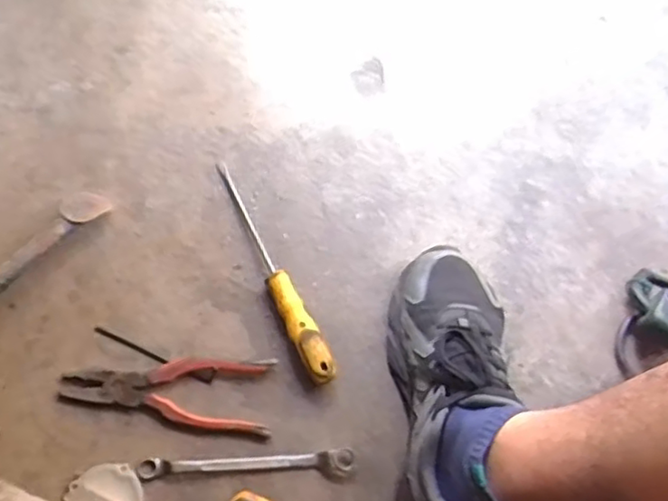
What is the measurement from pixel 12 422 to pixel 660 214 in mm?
717

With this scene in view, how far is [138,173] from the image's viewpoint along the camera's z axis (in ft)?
2.269

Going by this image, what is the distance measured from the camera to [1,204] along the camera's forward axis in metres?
0.666

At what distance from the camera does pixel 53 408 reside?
618 millimetres

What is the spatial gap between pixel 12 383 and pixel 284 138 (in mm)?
366

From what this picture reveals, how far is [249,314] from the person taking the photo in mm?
663

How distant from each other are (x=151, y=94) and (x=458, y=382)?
0.445 meters

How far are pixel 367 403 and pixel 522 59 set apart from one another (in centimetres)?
45.3

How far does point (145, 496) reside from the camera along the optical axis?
597 millimetres

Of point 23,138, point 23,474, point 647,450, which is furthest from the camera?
point 23,138

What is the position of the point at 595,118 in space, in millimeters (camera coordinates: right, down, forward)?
(301, -152, 784)

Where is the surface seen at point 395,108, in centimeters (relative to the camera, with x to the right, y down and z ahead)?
(6.8, -15.8, 74.9)

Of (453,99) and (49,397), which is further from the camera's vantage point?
(453,99)

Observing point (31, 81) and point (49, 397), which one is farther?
point (31, 81)

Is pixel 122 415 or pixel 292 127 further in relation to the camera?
pixel 292 127

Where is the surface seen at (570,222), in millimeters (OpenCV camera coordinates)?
(262, -31, 751)

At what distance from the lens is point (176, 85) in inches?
28.84

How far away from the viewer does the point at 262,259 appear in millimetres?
674

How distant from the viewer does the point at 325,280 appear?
2.232ft

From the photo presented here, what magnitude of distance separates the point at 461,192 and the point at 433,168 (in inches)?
1.66

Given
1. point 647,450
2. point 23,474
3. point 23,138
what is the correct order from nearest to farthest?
point 647,450
point 23,474
point 23,138

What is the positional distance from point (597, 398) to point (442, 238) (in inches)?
12.39

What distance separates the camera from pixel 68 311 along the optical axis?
64.2 centimetres
